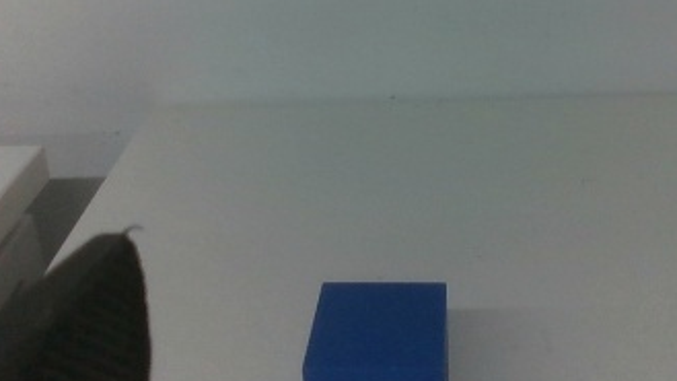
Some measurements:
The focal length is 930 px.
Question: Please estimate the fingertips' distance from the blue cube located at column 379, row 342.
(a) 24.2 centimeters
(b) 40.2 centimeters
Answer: (a) 24.2 centimeters

